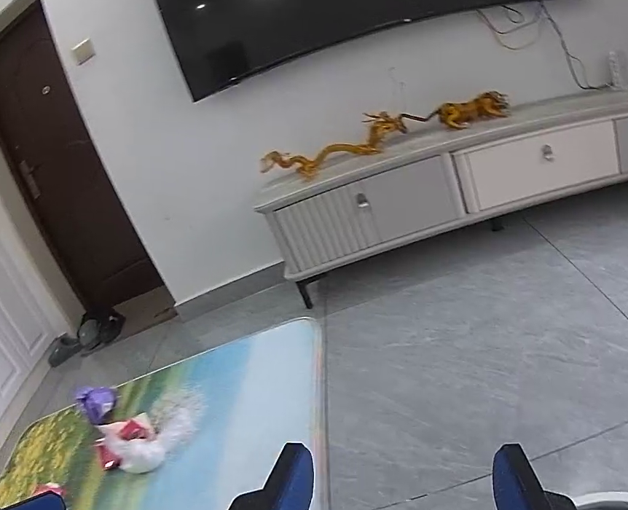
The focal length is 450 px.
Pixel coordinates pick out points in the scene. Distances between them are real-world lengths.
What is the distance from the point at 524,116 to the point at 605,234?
49.0 cm

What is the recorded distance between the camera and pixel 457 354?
1.05 meters

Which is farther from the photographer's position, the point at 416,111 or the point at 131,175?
the point at 131,175

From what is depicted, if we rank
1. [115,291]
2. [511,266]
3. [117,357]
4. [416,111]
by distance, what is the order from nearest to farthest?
[511,266], [416,111], [117,357], [115,291]

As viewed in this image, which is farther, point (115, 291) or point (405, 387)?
point (115, 291)

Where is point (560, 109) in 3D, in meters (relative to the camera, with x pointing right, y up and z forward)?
(0.819, 0.549, 1.346)

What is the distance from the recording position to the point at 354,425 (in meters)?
0.99

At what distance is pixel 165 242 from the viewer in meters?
1.83

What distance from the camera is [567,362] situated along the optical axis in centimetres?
87.7

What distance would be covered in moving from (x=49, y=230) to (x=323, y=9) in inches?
82.65

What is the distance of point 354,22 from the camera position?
1412mm

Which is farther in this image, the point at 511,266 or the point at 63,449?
the point at 511,266

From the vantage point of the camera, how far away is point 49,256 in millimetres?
2487

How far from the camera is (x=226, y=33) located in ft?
4.67

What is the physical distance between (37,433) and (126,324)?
70.82 inches

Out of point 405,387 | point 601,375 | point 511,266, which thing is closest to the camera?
point 601,375

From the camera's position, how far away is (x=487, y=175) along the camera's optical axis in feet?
4.51

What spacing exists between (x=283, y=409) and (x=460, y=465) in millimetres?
537

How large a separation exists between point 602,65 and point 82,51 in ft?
6.75

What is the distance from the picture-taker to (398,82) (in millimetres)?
1532

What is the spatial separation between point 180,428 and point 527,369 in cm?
78.8

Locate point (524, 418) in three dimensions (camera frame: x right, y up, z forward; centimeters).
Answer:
(42.6, -32.7, 79.6)

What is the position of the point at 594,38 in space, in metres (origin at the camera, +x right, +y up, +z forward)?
(1.035, 0.936, 1.395)
